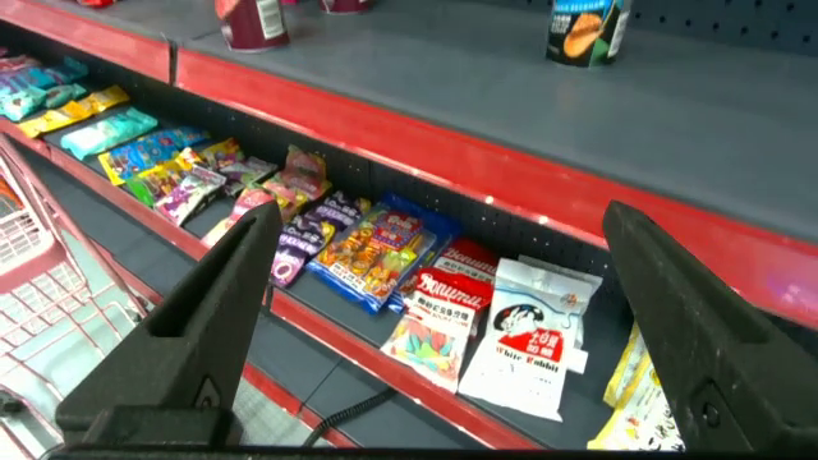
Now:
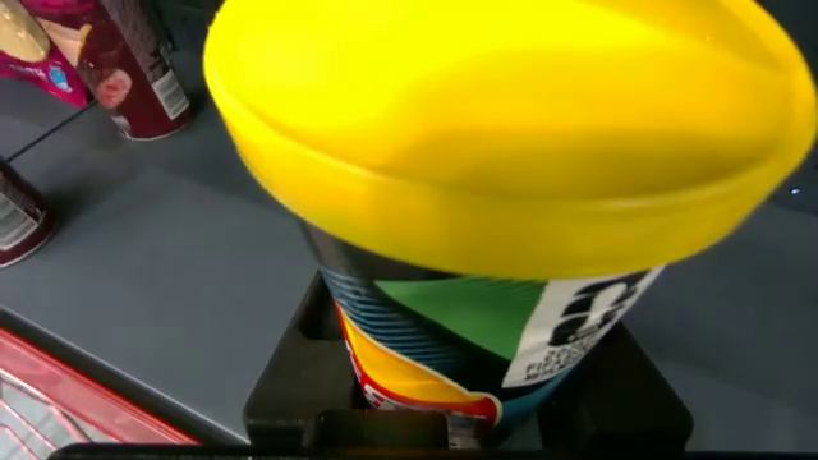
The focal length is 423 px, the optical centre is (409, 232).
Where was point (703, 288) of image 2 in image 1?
[754, 82]
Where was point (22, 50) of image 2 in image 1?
out of view
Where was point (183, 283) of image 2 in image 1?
[377, 63]
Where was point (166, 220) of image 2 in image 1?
[360, 43]
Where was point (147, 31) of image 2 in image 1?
out of view
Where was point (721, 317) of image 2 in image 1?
[768, 93]
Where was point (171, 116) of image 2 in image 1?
[361, 1]
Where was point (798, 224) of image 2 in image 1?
out of view
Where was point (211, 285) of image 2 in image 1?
[396, 65]
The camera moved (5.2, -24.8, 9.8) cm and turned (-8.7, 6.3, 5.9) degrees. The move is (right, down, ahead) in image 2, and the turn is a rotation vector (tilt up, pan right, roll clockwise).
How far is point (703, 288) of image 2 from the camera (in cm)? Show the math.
Match in image 1: (754, 82)
Lens distortion: small
Without the rotation = (754, 82) rotated by (8.7, -6.3, -5.9) degrees = (684, -13)
Parallax in y = -13 - 288 = -301 px
Pixels from centre = -13 - 232 = -245 px
Depth = (focal length * move down - pixels from centre * move ahead) / parallax = (423 * (-24.8) - (-245) * 9.8) / (-301) = (-10490.4 - (-2401)) / (-301) = -8089.4 / (-301) = 26.9 cm
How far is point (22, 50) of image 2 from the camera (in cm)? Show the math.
Match in image 1: out of view, so can't triangulate
Depth by eye ≈ 36.9 cm
